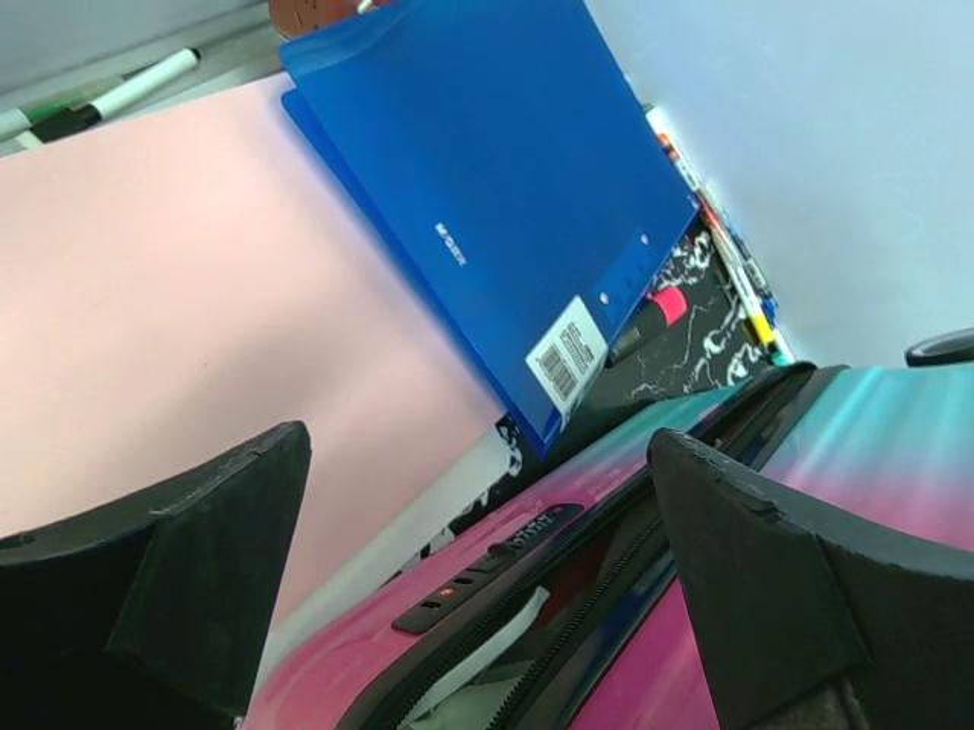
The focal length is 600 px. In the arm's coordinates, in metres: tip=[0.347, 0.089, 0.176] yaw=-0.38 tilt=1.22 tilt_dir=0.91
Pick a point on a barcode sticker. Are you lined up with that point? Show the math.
Barcode sticker: pixel (566, 358)
Going straight down, the gripper lands at: (274, 481)
Error right in the image ≈ 0.158 m
Error up in the image ≈ 0.080 m
Image right, in the arm's axes = (cos(yaw), sin(yaw)) = (cos(-0.38), sin(-0.38)) = (0.929, -0.371)
Image up, in the arm's axes = (-sin(yaw), cos(yaw)) = (0.371, 0.929)
Move = error right × image right + error up × image up = 0.158 × (0.929, -0.371) + 0.080 × (0.371, 0.929) = (0.176, 0.016) m
Goal = tip + move = (0.347, 0.089) + (0.176, 0.016) = (0.523, 0.105) m
Distance to move = √(0.176² + 0.016²) = 0.177 m
Lined up (within 0.02 m)? 0.177 ≥ 0.02, so no
